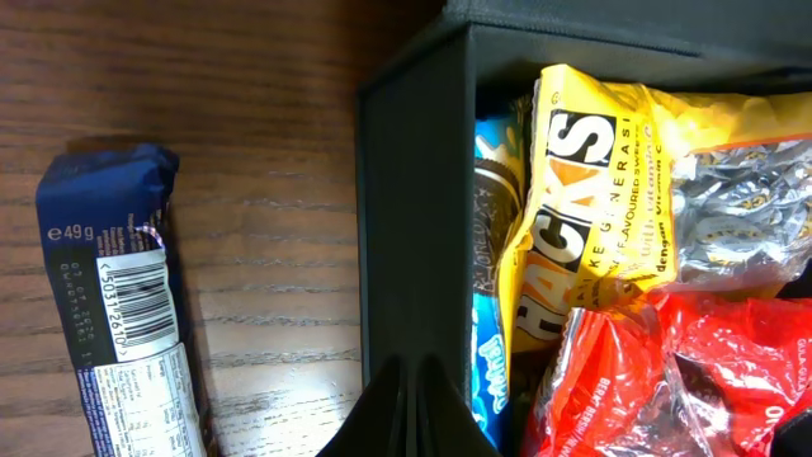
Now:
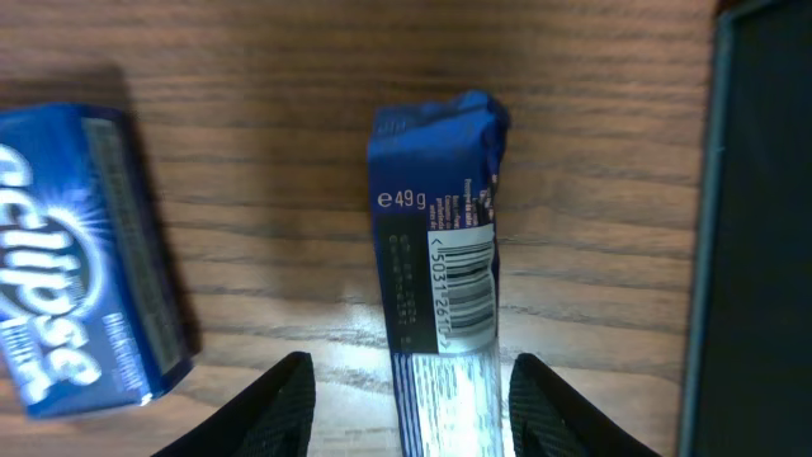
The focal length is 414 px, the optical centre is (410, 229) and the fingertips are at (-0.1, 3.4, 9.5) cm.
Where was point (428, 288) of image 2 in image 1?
[102, 306]
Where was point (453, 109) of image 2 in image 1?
[127, 158]
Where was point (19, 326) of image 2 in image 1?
out of view
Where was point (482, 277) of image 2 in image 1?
[156, 292]
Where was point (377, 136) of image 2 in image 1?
[48, 180]
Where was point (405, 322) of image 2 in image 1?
[84, 339]
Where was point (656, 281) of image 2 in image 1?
[336, 286]
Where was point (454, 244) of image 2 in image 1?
[122, 267]
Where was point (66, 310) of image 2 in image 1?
out of view
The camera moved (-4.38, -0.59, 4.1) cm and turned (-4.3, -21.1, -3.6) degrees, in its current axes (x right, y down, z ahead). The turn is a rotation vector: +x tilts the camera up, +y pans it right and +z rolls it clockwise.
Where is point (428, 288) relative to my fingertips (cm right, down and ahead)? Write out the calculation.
Match in image 1: (102, 306)
Lens distortion: small
With the camera's turn undone = (102, 306) rotated by (4.3, 21.1, 3.6) degrees = (294, 252)
Parallax in x = 294 - 428 = -134 px
Pixels from centre = 294 - 410 = -116 px
Depth = (focal length × move right - pixels from centre × move ahead) / parallax = (414 × (-4.38) - (-116) × 4.1) / (-134) = (-1813.32 - (-475.6)) / (-134) = -1337.72 / (-134) = 10.0 cm
Right of the camera = (x - centre x) × depth / focal length = (428 - 410) × 10.0 / 414 = 0.4 cm
Down from the camera = (y - centre y) × depth / focal length = (288 - 229) × 10.0 / 414 = 1.4 cm
From the fingertips = (right, down, depth) - fingertips = (0.4, 1.4, 10.0) - (-0.1, 3.4, 9.5) = (0.5, -2.0, 0.5) cm
Would the fingertips close on that exact spot? maybe
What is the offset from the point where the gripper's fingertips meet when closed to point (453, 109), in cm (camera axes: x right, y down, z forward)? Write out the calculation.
Match in image 1: (127, 158)
Lens distortion: small
With the camera's turn undone = (127, 158) rotated by (4.3, 21.1, 3.6) degrees = (315, 128)
Parallax in x = 315 - 453 = -138 px
Pixels from centre = 315 - 410 = -95 px
Depth = (focal length × move right - pixels from centre × move ahead) / parallax = (414 × (-4.38) - (-95) × 4.1) / (-138) = (-1813.32 - (-389.5)) / (-138) = -1423.82 / (-138) = 10.3 cm
Right of the camera = (x - centre x) × depth / focal length = (453 - 410) × 10.3 / 414 = 1.1 cm
Down from the camera = (y - centre y) × depth / focal length = (109 - 229) × 10.3 / 414 = -3.0 cm
From the fingertips = (right, down, depth) - fingertips = (1.1, -3.0, 10.3) - (-0.1, 3.4, 9.5) = (1.2, -6.4, 0.8) cm
Would the fingertips close on that exact spot? no
